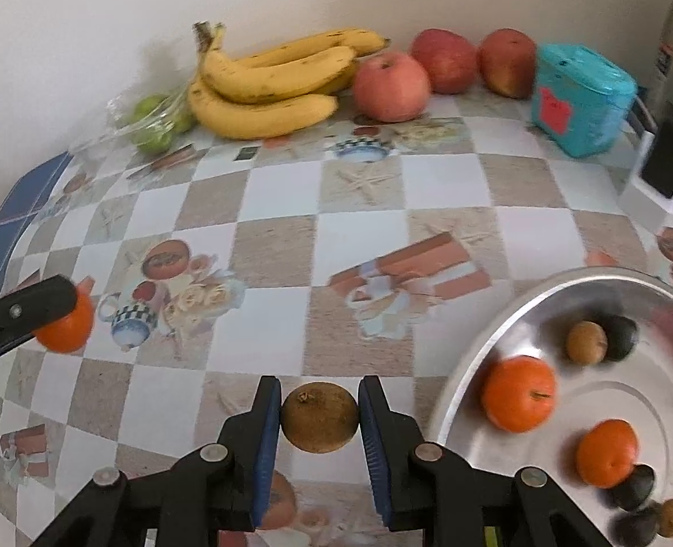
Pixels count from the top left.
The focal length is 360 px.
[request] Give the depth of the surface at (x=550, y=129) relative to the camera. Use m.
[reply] 0.267 m
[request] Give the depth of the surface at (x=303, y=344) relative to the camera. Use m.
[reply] 0.214 m
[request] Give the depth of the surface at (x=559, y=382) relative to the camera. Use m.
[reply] 0.170 m
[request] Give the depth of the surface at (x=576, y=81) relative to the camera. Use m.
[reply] 0.202 m
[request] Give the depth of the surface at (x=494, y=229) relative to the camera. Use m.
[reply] 0.231 m
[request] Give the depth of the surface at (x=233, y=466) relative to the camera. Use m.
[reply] 0.072 m
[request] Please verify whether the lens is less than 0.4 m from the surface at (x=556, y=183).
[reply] Yes
